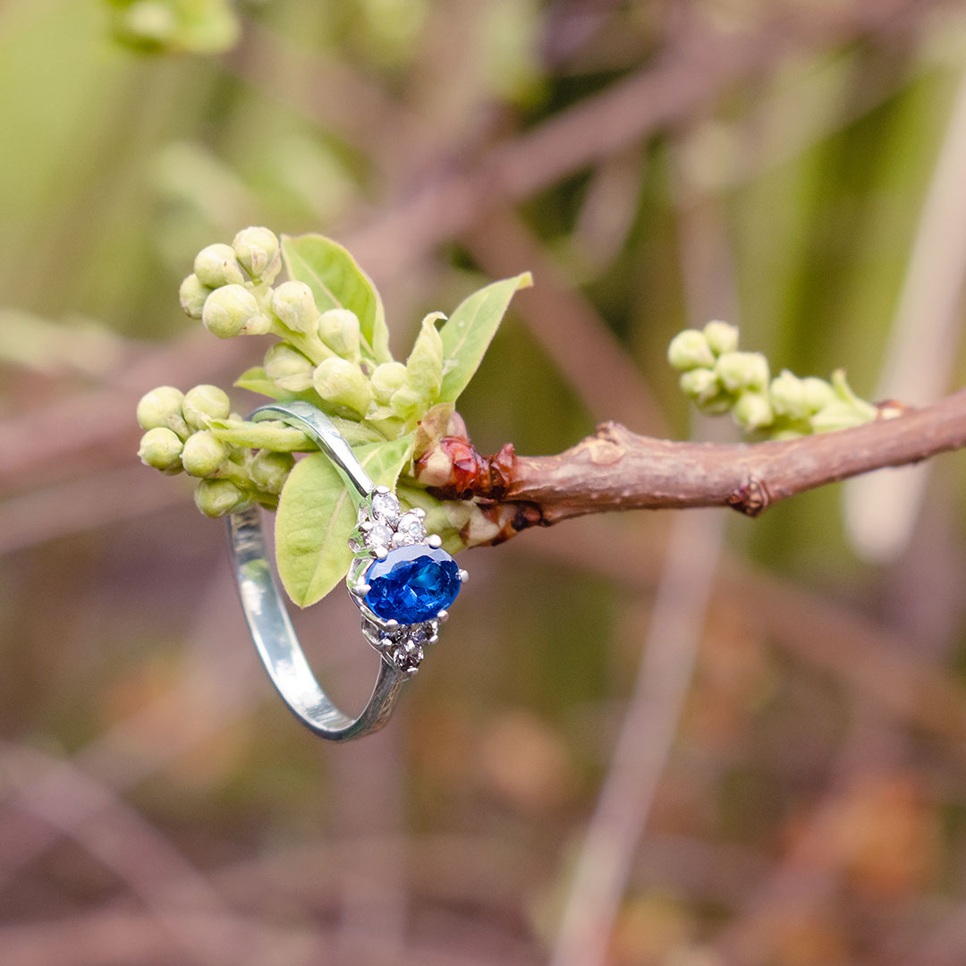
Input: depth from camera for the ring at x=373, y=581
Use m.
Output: 0.082
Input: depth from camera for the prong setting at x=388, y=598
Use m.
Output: 0.083
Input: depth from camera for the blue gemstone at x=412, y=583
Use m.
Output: 0.083
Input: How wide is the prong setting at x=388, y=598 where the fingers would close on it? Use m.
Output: 0.007
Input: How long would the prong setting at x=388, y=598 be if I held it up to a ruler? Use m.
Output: 0.011
